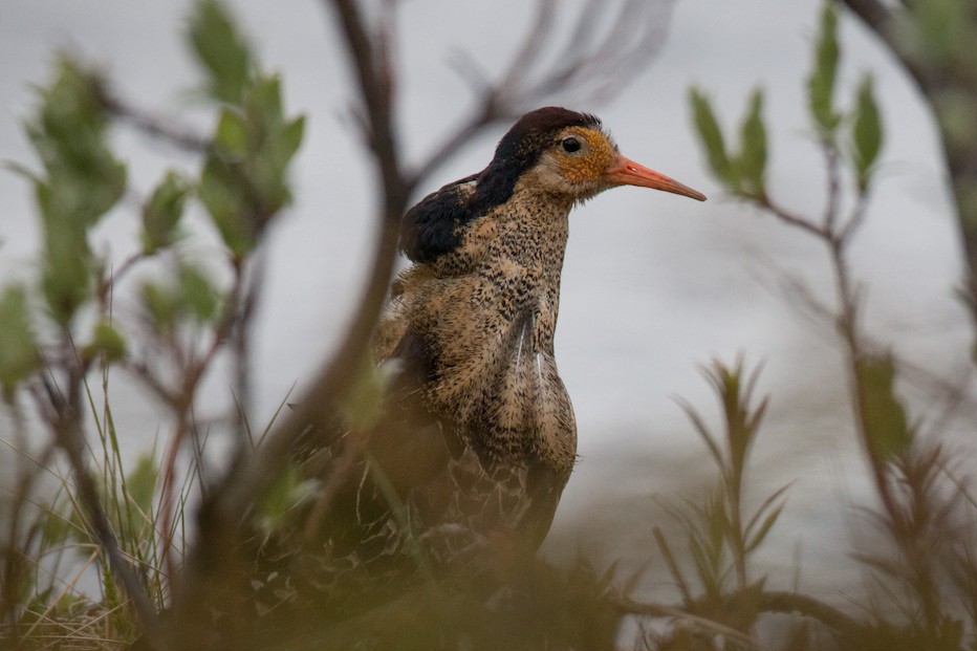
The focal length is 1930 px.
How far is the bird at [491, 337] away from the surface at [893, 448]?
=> ~31.3 cm.
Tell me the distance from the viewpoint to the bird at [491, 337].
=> ~76.6 cm.
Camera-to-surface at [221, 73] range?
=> ~42.6 cm.
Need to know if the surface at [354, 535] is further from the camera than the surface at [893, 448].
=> Yes.
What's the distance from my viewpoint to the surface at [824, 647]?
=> ~48.8 cm.
